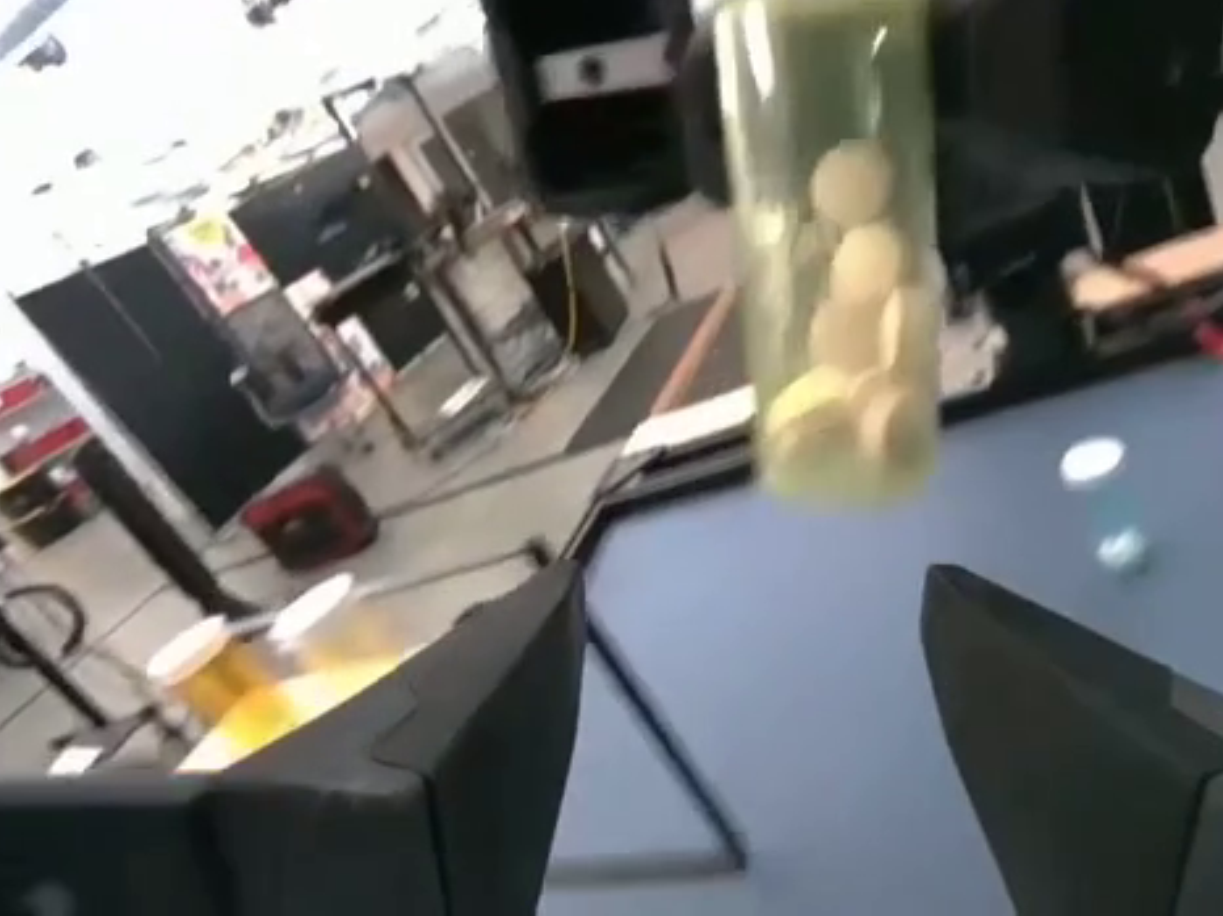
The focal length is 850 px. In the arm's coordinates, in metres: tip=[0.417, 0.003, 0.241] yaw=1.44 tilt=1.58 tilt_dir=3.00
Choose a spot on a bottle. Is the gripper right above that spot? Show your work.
Bottle: at (843, 261)
Going straight down, the gripper lands: below the image
Gap right in the image: about 0.026 m
Gap up in the image: about 0.004 m
Image right, in the arm's axes = (cos(yaw), sin(yaw)) = (cos(1.44), sin(1.44)) = (0.130, 0.991)
Image up, in the arm's axes = (-sin(yaw), cos(yaw)) = (-0.991, 0.130)
Move = gap right * image right + gap up * image up = 0.026 * (0.130, 0.991) + 0.004 * (-0.991, 0.130) = (-0.001, 0.026) m
Goal = tip + move = (0.417, 0.003) + (-0.001, 0.026) = (0.416, 0.029) m
Distance to move = sqrt((-0.001)^2 + 0.026^2) = 0.026 m
Lined up (within 0.02 m)? 0.026 >= 0.02, so no
